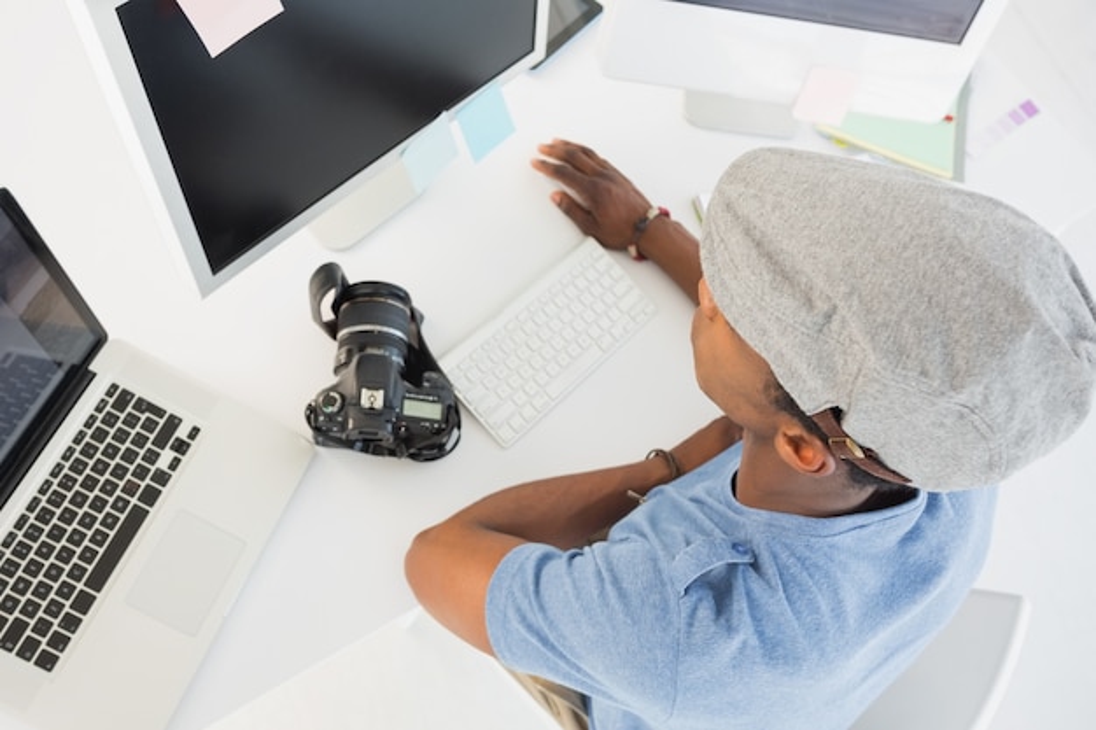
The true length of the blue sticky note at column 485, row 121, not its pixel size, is 0.3 ft.
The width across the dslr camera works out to 0.5 ft.
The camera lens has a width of 0.3 ft.
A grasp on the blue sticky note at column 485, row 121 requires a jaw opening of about 0.2 ft.
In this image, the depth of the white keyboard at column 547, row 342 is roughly 4.5 ft.
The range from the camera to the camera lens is 4.0 ft.
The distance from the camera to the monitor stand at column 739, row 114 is 5.1 ft.
